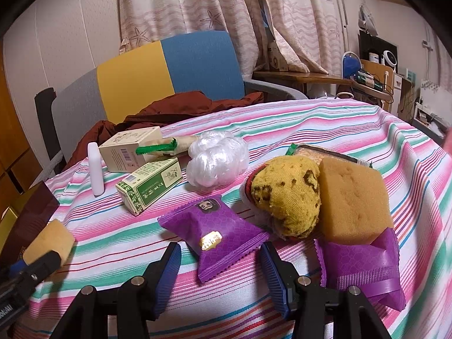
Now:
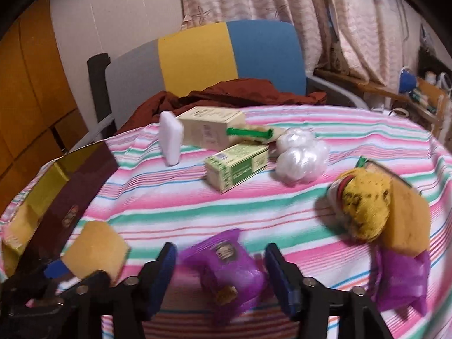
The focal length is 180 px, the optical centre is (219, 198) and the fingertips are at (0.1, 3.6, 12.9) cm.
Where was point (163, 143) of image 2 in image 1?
[91, 174]
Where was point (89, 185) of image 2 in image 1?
[34, 225]
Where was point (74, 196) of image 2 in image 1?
[25, 236]
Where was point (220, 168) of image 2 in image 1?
[127, 190]
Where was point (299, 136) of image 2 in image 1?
[211, 139]
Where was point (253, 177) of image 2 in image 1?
[168, 192]
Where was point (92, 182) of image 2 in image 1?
[36, 221]
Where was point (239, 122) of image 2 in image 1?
[152, 139]
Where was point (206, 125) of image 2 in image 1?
[122, 148]
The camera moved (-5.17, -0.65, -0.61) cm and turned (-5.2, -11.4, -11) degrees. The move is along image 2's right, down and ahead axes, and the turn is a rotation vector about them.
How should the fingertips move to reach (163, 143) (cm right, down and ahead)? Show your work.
In image 1: (91, 174)
Lens distortion: too large to triangulate
Depth by eye ≈ 25.4 cm
Right of the camera ≈ -8.5 cm
Down from the camera ≈ -8.3 cm
Offset = (right, down, depth) − fingertips = (-8.5, -8.3, 25.4) − (0.1, 3.6, 12.9) = (-8.6, -11.9, 12.5) cm
Between the fingers? no
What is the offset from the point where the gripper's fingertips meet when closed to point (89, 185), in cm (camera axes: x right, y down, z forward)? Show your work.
In image 1: (34, 225)
Lens distortion: too large to triangulate
Depth by eye ≈ 21.5 cm
Right of the camera ≈ -19.3 cm
Down from the camera ≈ -1.8 cm
Offset = (right, down, depth) − fingertips = (-19.3, -1.8, 21.5) − (0.1, 3.6, 12.9) = (-19.4, -5.4, 8.6) cm
Between the fingers? no
